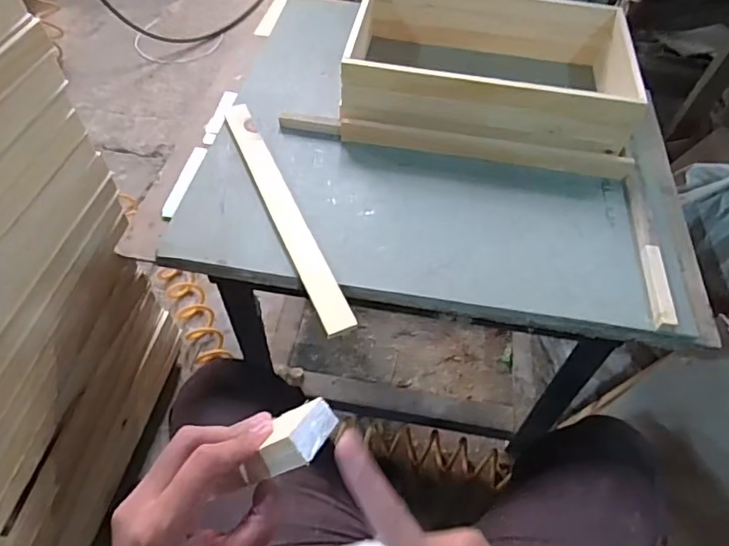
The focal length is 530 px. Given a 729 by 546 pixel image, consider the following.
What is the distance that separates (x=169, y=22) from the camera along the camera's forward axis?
170.6 centimetres

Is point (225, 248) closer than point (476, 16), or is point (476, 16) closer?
point (225, 248)

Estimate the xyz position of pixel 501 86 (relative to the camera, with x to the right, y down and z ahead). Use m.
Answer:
(0.184, -0.252, 0.694)

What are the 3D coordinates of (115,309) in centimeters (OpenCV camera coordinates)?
(-35.2, 5.0, 76.1)

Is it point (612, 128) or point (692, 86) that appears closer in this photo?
point (612, 128)

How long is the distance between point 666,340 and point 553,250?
0.154m

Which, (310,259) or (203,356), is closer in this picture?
(310,259)

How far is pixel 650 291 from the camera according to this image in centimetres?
57.1

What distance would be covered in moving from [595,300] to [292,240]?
346 mm

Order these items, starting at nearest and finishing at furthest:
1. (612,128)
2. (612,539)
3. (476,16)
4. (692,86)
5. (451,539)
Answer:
(451,539) < (612,539) < (612,128) < (476,16) < (692,86)

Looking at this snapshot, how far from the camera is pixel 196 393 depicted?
0.660 m

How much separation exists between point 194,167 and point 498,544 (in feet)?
1.830

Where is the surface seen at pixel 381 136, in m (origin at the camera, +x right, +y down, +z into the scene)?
(0.024, -0.190, 0.726)

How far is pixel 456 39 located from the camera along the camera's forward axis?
864mm

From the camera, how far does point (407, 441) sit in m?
0.942

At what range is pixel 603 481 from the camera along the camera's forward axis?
555 millimetres

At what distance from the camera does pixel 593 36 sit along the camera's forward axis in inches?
32.58

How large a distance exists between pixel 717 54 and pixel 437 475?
1.171 meters

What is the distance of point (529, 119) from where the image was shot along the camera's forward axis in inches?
27.80

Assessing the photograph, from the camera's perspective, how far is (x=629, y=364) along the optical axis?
0.887 meters

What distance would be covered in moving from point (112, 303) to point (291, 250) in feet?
1.044

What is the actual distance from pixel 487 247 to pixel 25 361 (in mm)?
530

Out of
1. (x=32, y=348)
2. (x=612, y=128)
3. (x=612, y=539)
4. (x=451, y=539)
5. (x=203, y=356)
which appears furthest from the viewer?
(x=203, y=356)
